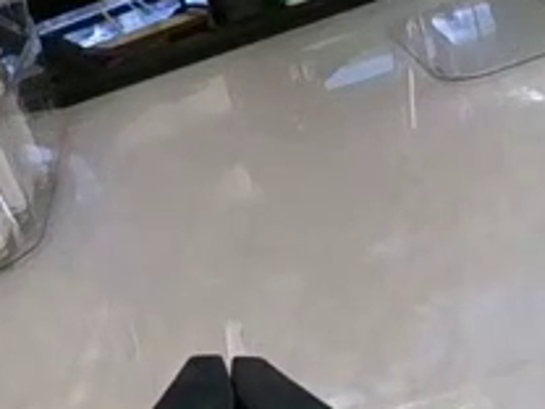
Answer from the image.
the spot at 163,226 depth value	470mm
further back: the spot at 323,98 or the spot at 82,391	The spot at 323,98
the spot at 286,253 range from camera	411mm
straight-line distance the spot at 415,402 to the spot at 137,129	367mm
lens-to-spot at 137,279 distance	428mm
